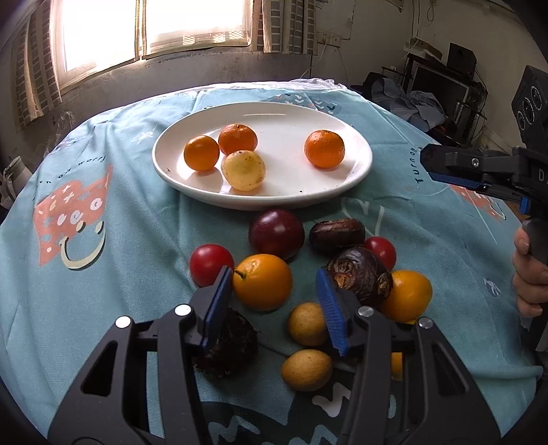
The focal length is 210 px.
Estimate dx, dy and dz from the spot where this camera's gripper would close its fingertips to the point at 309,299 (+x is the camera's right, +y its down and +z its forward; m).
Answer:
(0.024, 0.020, 0.001)

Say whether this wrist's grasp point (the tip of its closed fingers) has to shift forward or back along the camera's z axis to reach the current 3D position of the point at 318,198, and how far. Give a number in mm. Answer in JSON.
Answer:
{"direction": "forward", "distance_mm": 22}

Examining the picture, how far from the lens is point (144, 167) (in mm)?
217

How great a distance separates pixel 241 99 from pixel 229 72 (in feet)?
2.18

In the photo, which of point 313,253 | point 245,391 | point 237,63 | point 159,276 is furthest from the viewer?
point 237,63

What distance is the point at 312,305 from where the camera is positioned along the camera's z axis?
0.11 meters

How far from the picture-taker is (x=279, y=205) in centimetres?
15.1

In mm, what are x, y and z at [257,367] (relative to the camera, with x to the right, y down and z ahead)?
(-9, 85, 98)

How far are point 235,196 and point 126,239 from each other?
99mm

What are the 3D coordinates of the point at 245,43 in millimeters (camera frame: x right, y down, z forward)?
(-142, -864, 777)

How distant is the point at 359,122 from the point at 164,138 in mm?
323

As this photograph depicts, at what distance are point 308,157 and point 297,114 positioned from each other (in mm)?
134

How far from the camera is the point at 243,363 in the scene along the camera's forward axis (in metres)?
0.09

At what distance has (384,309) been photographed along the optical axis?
0.354ft

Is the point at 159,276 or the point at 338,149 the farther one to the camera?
the point at 338,149

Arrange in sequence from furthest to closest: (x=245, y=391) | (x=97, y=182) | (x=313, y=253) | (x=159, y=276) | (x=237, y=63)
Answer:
(x=237, y=63) → (x=97, y=182) → (x=313, y=253) → (x=159, y=276) → (x=245, y=391)

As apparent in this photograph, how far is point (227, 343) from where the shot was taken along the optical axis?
0.09 m

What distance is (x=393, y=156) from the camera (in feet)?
0.87

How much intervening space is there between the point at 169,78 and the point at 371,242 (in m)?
1.09

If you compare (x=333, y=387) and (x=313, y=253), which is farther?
(x=313, y=253)

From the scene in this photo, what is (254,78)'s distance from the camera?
0.95m

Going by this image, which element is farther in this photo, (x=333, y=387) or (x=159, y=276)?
(x=159, y=276)

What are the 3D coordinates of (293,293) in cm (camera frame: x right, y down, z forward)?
(1.3, 5.1, 13.4)

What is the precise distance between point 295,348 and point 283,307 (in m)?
0.03

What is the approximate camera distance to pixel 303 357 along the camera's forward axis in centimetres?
9.0

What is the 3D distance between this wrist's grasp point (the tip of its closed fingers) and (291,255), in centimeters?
1.8

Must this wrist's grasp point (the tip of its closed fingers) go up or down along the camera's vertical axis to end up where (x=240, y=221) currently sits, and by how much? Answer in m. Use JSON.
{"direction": "up", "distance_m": 0.031}
